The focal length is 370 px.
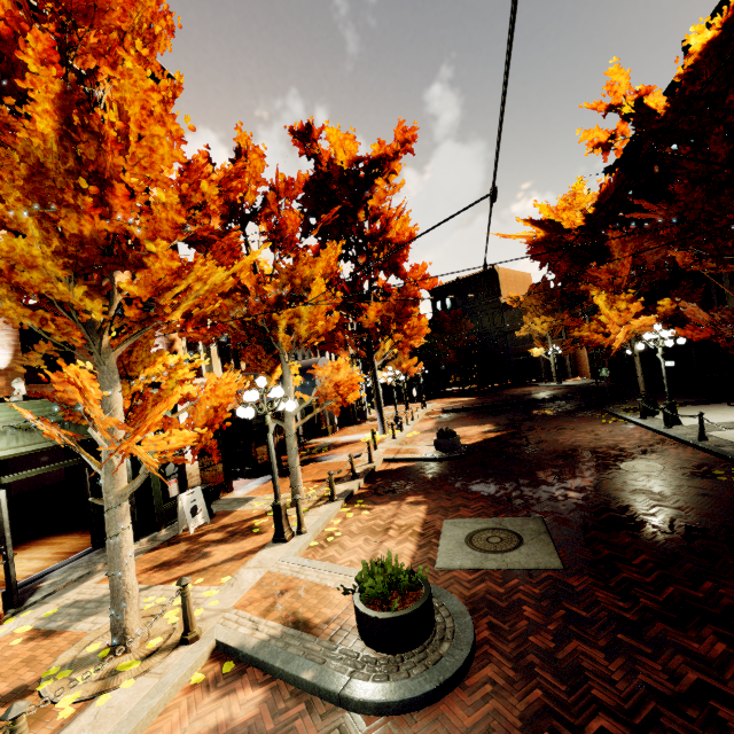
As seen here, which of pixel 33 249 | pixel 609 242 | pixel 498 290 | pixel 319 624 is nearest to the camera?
pixel 33 249

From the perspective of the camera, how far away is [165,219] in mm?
4770

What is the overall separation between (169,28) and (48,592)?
1086cm

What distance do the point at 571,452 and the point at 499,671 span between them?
9679 mm

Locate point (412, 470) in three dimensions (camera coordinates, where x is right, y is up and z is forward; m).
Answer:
(1.58, -3.63, 12.84)

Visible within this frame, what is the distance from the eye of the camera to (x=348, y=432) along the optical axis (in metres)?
23.1

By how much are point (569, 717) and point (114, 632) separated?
578 centimetres

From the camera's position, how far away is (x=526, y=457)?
490 inches

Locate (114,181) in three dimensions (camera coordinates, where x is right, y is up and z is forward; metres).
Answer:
(-3.09, 2.26, 4.48)

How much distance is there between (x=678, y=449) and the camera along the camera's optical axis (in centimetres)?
1096

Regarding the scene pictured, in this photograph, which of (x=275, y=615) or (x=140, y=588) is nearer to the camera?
(x=275, y=615)

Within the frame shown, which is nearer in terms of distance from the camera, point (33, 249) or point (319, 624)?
point (33, 249)

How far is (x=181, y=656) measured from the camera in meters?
4.95

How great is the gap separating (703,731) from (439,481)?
805 cm

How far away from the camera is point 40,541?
10484 mm

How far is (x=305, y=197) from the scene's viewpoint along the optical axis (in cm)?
1756

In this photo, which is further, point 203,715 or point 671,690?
point 203,715

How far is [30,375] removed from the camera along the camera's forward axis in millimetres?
20484

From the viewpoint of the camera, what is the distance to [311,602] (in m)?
5.77

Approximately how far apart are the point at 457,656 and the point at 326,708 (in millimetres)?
1551

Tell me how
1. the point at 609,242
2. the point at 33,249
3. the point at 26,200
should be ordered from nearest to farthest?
the point at 26,200, the point at 33,249, the point at 609,242

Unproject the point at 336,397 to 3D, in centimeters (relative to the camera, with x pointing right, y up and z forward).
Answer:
(-88, -88, 1061)

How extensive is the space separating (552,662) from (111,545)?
5.91 meters
